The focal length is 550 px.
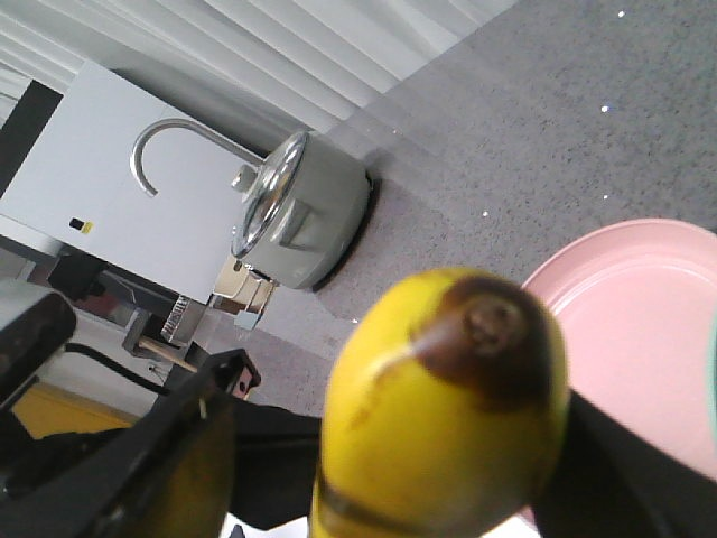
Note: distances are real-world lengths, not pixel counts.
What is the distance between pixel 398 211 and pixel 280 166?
0.698 feet

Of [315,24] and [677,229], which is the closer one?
[677,229]

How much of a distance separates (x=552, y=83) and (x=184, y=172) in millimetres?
1278

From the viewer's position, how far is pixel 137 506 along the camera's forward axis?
72 mm

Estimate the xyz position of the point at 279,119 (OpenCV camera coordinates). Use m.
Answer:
(-0.205, -0.369, 1.493)

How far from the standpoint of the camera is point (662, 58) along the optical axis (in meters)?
0.445

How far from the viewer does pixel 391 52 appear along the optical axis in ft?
3.262

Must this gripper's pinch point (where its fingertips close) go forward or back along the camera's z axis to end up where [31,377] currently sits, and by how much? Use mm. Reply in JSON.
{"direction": "forward", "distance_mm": 63}

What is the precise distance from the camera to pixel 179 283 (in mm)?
1638

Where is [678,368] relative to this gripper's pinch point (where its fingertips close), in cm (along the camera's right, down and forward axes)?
(17.4, 2.9, 18.8)

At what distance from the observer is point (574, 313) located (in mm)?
388

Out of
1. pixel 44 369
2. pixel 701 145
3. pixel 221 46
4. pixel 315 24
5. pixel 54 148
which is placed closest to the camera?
pixel 44 369

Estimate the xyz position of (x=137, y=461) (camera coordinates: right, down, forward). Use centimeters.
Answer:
(-3.1, 2.9, 8.0)

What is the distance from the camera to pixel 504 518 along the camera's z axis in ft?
0.258

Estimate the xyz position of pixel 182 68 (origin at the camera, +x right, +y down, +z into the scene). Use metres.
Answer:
(-0.456, -0.492, 1.461)

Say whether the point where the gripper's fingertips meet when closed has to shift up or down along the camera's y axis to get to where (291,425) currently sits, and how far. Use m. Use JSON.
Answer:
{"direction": "down", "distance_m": 0.026}

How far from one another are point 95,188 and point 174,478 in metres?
1.690

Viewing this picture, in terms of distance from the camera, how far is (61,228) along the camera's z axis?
1580 millimetres

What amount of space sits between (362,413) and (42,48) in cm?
197.0

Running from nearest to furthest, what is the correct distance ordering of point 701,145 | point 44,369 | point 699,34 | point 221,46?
1. point 44,369
2. point 701,145
3. point 699,34
4. point 221,46

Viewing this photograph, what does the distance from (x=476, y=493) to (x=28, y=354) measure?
0.524 feet

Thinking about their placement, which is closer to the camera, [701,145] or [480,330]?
[480,330]

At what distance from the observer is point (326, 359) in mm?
736

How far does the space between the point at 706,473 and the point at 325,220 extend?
23.36 inches

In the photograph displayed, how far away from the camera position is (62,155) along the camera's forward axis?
1584mm

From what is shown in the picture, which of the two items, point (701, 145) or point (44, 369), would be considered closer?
point (44, 369)

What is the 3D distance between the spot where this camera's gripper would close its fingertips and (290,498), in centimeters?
8.9
